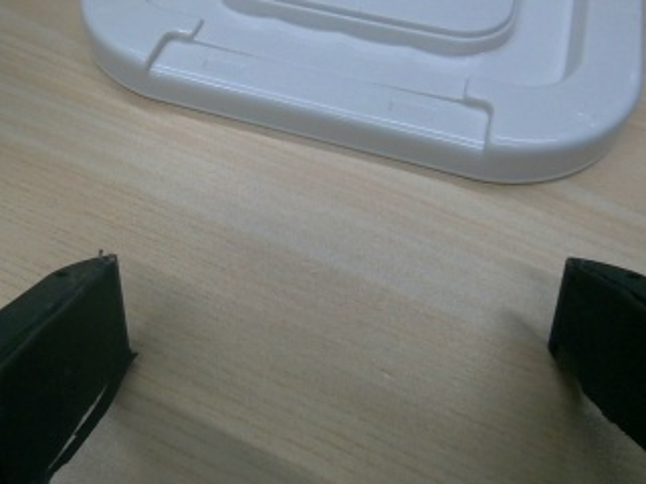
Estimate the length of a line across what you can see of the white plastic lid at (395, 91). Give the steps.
Real span ≈ 13.8 cm
Opposite edges: (136, 91), (638, 91)
Span in the image = 638 − 136 = 502 px
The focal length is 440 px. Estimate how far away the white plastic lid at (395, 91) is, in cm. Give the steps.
Depth = focal length × real span / span in the image = 440 × 13.8 / 502 = 12.1 cm
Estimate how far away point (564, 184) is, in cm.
11.6
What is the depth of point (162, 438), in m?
0.088
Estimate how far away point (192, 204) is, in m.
0.114
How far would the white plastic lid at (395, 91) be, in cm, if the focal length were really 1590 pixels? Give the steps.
Depth = focal length × real span / span in the image = 1590 × 13.8 / 502 = 43.7 cm
